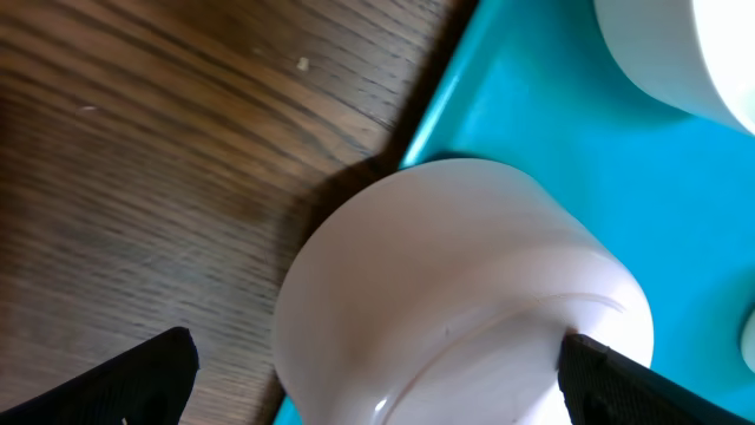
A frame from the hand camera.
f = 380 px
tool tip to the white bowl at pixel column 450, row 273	3.0 cm.
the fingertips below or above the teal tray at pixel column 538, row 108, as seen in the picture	Below.
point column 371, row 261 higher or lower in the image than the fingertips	Higher.
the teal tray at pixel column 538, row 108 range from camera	13.0 cm.
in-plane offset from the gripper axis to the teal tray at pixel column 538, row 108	Right 5.5 cm; up 4.7 cm.
